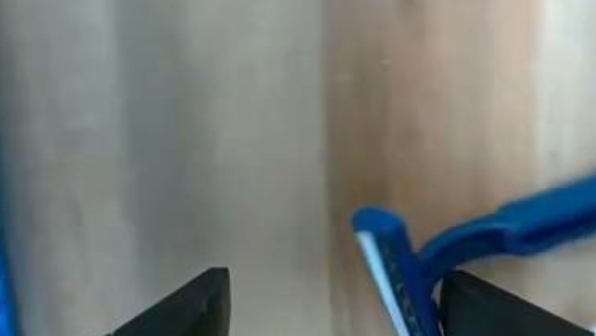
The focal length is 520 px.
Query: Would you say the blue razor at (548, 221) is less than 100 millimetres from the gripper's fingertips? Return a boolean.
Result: true
